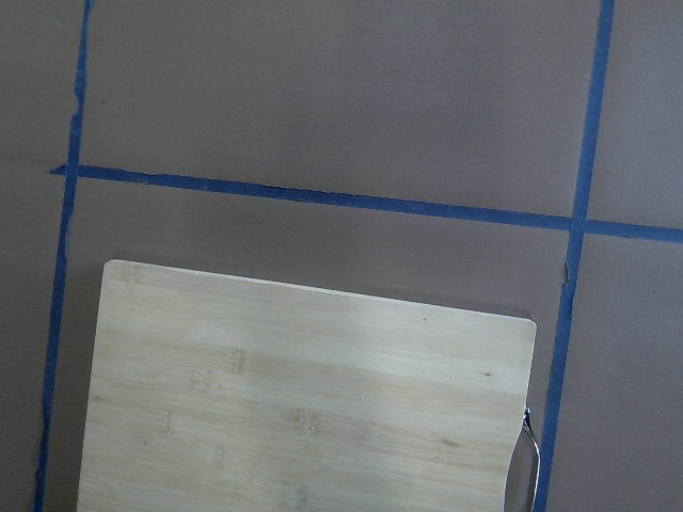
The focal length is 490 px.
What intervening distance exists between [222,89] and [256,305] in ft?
0.580

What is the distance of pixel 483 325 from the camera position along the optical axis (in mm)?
371

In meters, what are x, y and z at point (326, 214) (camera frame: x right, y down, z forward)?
(-0.013, -0.031, 0.392)

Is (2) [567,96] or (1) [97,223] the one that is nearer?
(2) [567,96]

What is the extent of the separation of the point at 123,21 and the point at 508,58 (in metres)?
0.312

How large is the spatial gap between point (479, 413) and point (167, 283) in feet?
0.856

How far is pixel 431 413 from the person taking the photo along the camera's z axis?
0.373 meters

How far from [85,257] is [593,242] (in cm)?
40.5

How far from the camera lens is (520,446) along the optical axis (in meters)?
0.378

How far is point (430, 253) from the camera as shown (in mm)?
385

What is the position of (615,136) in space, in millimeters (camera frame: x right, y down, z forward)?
(206, -90, 373)

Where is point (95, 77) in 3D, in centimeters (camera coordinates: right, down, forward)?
(-20.4, -14.6, 40.7)

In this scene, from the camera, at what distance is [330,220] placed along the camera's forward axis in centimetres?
39.2

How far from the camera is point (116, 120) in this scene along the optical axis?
0.406 metres

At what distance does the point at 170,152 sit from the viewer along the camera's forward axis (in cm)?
40.2

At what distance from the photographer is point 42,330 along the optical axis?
41.2cm

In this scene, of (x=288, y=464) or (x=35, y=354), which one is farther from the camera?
(x=35, y=354)

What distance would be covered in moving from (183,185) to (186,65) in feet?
0.318

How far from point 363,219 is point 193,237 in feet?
0.454

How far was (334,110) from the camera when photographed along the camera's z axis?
1.283 feet

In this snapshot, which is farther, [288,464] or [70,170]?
[70,170]
